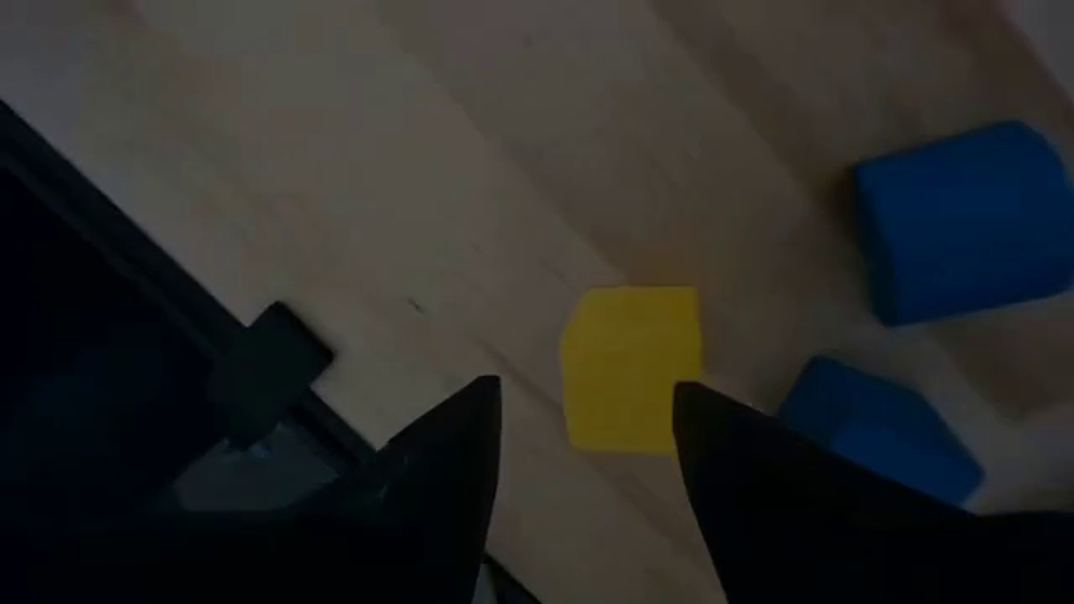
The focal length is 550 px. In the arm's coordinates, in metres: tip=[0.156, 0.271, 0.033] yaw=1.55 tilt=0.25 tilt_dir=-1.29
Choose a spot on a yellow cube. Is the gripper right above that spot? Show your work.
Yellow cube: pixel (630, 364)
Going straight down, the gripper lands at: (606, 361)
Gap right in the picture ~ 0.005 m
Gap up in the picture ~ 0.000 m
Picture right, in the arm's axes = (cos(yaw), sin(yaw)) = (cos(1.55), sin(1.55)) = (0.021, 1.000)
Picture up, in the arm's axes = (-sin(yaw), cos(yaw)) = (-1.000, 0.021)
Move = gap right * picture right + gap up * picture up = 0.005 * (0.021, 1.000) + 0.000 * (-1.000, 0.021) = (0.000, 0.005) m
Goal = tip + move = (0.156, 0.271) + (0.000, 0.005) = (0.156, 0.276) m
Distance to move = sqrt(0.000**2 + 0.005**2) = 0.005 m
Lined up (within 0.02 m)? 0.005 < 0.02, so yes
